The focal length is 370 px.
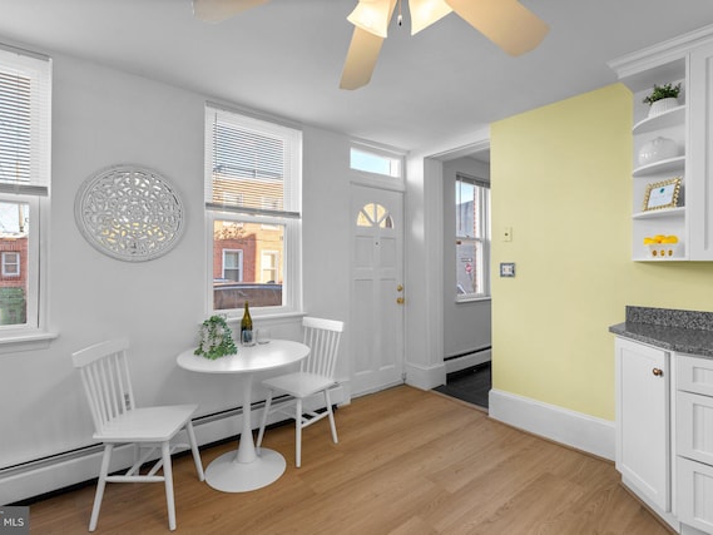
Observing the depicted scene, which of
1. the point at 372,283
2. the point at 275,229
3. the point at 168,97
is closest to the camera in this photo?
the point at 168,97

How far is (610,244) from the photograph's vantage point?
263cm

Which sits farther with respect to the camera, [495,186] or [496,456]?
[495,186]

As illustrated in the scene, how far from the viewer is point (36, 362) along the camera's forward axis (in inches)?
80.7

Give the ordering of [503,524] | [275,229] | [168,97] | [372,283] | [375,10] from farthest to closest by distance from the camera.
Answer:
[372,283], [275,229], [168,97], [503,524], [375,10]

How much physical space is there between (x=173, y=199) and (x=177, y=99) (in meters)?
0.71

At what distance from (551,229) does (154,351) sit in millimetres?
3046

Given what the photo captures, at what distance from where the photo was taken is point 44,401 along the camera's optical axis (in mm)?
2075

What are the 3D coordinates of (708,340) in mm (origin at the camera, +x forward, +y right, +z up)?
(1987, 1822, -377)

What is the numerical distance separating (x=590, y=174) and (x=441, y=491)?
2.37 metres

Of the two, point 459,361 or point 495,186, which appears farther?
point 459,361

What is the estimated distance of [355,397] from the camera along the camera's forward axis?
3713 mm

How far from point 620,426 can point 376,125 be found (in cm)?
280

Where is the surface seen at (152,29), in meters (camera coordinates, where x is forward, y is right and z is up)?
(1.92, -1.08, 1.26)

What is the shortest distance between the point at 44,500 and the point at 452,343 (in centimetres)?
383

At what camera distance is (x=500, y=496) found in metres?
2.20

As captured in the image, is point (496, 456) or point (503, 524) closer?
point (503, 524)

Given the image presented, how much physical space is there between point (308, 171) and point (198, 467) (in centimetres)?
240

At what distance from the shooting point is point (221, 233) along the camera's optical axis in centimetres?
285

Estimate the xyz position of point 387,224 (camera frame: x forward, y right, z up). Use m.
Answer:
(4.02, 0.33, 0.46)

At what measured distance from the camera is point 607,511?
2070 mm

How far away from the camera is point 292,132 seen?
3223 mm

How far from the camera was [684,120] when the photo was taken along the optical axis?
2.24 metres
